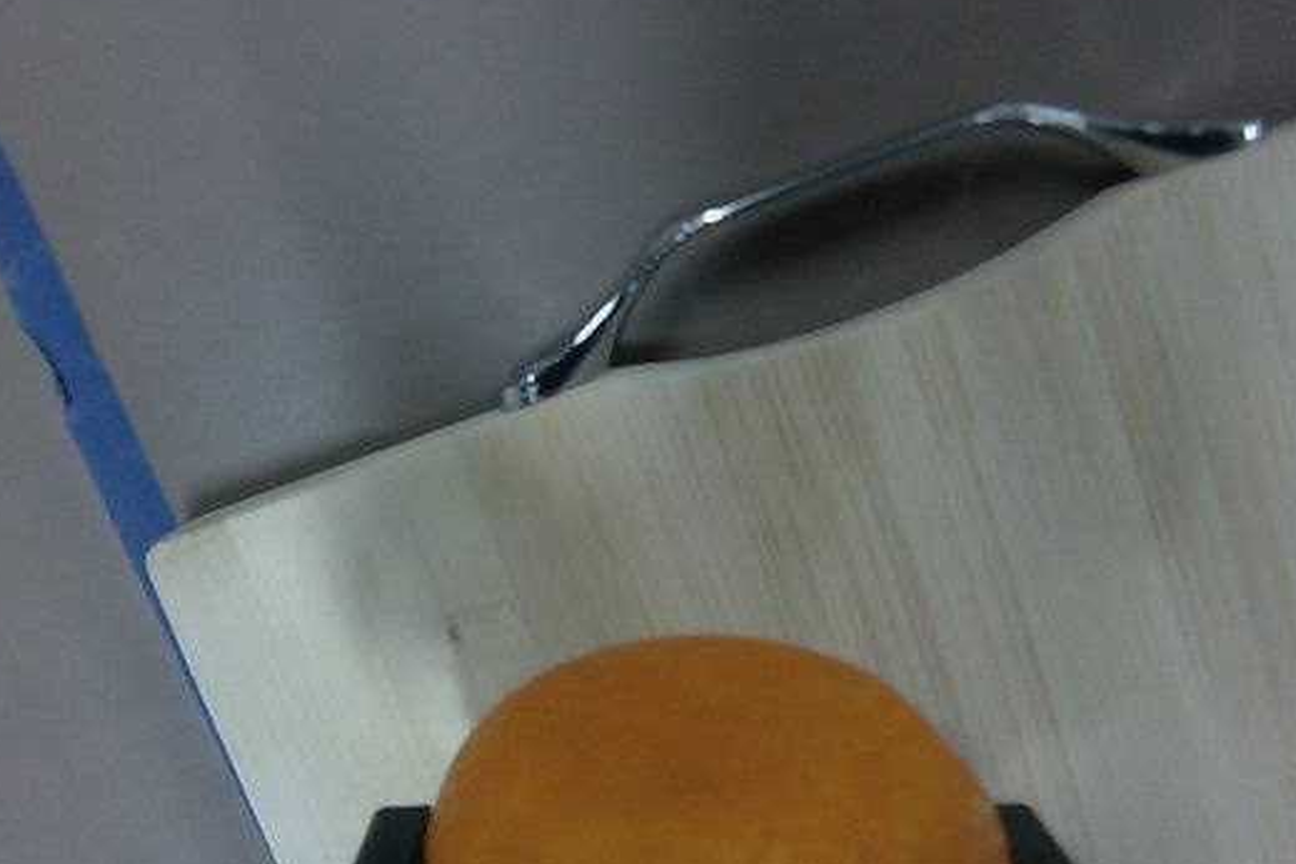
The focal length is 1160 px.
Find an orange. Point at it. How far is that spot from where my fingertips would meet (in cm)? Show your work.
Where the fingertips would meet: pixel (695, 859), depth ~ 16.0 cm
Orange: pixel (712, 837), depth ~ 11.8 cm
Forward = object depth - fingertip depth = 11.8 - 16.0 = -4.2 cm
Right of the fingertips ~ -0.2 cm
Down from the fingertips ~ -1.7 cm
Distance = sqrt(forward**2 + right**2 + down**2) = sqrt((-4.2)**2 + (-0.2)**2 + (-1.7)**2) = 4.5 cm
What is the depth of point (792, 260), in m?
0.18
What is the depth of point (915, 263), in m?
0.18
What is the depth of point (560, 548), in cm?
18.6
